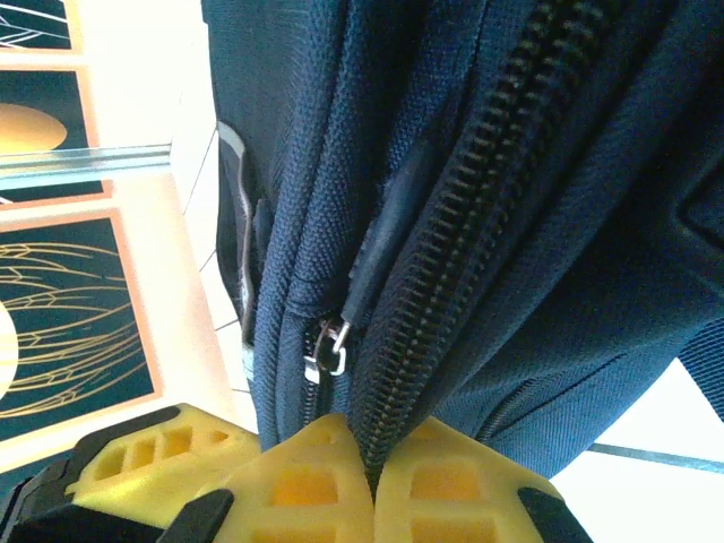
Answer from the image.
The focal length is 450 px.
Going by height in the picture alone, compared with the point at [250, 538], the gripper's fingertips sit higher.
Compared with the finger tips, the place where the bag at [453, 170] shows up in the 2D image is higher.
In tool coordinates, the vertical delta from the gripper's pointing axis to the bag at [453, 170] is 2 inches up.
